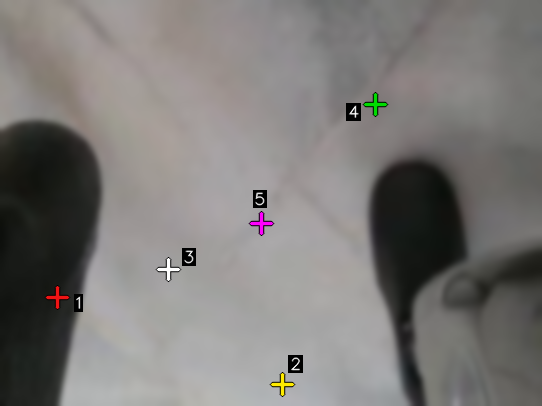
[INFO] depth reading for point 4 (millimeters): 605
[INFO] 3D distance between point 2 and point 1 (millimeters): 576
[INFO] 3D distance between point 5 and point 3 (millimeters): 81
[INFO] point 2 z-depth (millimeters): 644
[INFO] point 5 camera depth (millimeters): 628
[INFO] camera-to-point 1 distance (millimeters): 84
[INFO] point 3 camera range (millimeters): 641
